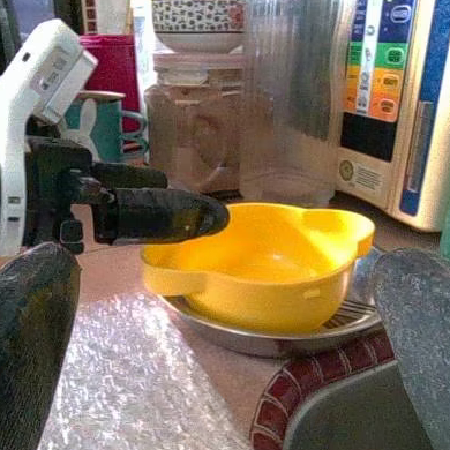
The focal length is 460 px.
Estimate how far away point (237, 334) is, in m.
0.244
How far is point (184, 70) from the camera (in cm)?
44.2
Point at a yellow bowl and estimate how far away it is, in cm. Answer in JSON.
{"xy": [290, 291], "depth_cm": 23.4}
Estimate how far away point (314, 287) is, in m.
0.236
